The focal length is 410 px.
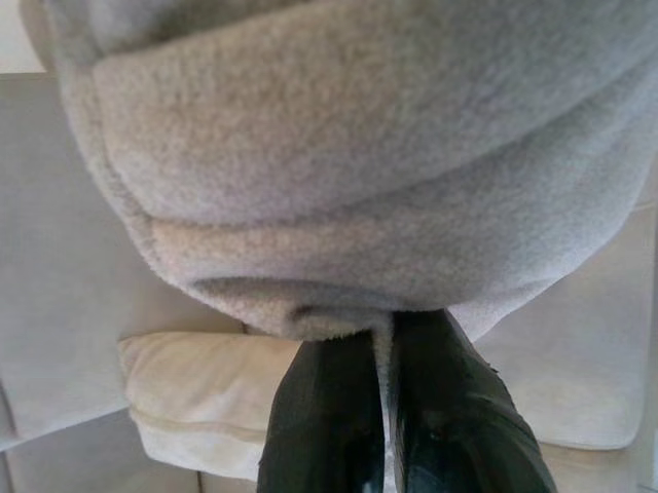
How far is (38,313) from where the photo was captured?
26.27 inches

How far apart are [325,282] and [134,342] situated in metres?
0.760

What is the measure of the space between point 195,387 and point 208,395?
0.086 ft

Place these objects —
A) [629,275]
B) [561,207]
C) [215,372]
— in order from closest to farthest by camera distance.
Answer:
[561,207] → [629,275] → [215,372]

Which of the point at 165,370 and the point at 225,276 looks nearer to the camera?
the point at 225,276

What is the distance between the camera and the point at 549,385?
0.488m

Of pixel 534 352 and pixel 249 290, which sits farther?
pixel 534 352

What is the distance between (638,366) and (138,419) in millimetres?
736

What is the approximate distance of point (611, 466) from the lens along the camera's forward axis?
49.9 cm

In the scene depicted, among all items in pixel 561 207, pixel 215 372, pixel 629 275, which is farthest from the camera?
pixel 215 372

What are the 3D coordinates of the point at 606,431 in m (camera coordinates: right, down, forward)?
(0.324, 0.209, 0.482)

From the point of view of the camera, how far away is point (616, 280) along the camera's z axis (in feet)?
1.398

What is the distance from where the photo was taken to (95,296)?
2.293 feet

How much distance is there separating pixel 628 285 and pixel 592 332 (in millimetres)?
64

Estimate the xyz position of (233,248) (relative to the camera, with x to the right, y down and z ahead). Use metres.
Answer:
(-0.013, -0.001, 0.058)

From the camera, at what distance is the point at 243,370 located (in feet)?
2.097

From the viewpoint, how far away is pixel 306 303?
64mm

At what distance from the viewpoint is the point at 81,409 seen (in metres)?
0.725

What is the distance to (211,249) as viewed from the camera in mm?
58

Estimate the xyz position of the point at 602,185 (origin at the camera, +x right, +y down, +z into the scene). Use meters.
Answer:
(0.043, -0.011, 0.064)

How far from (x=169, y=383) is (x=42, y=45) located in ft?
2.272

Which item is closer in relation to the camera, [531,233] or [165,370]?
[531,233]

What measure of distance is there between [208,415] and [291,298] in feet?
2.161
